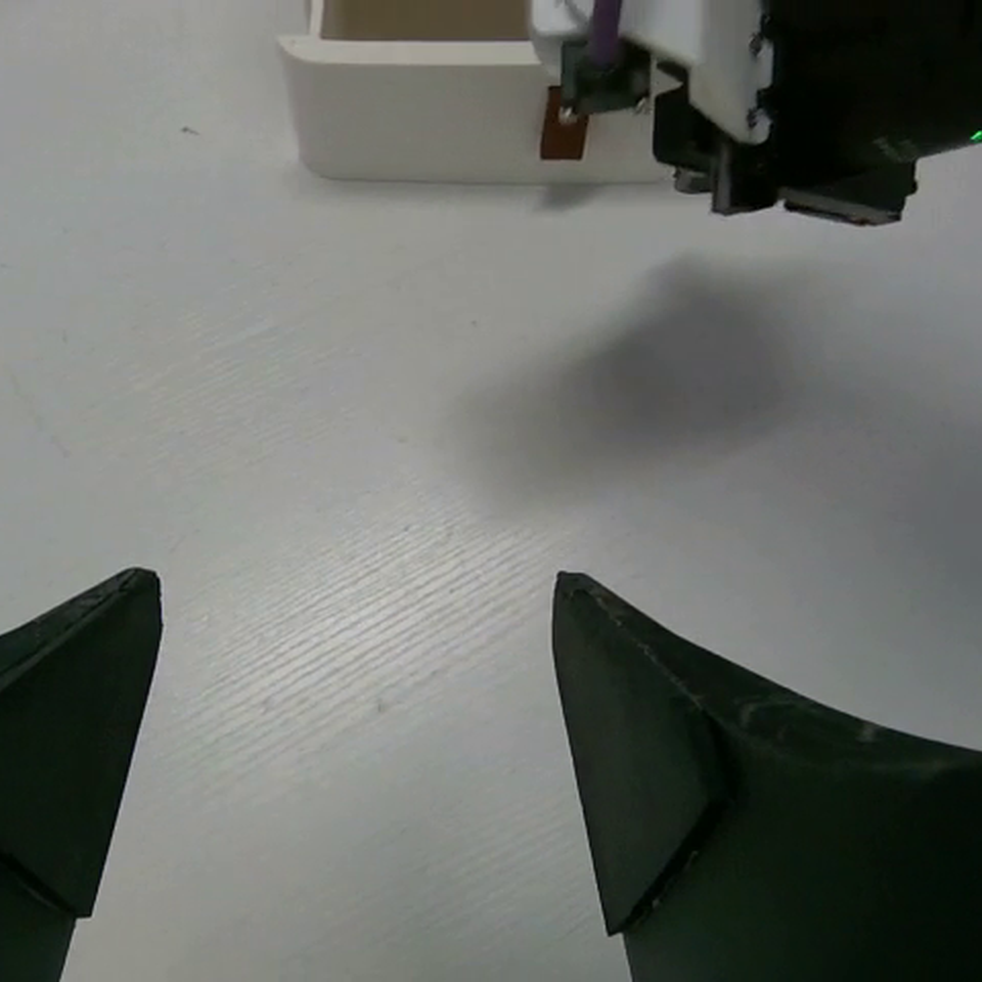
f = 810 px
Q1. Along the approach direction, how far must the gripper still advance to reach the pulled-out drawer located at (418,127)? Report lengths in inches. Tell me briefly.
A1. 12.1 inches in the pointing direction.

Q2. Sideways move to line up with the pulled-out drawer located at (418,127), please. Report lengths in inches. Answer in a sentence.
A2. It comes to 0.8 inches to the right.

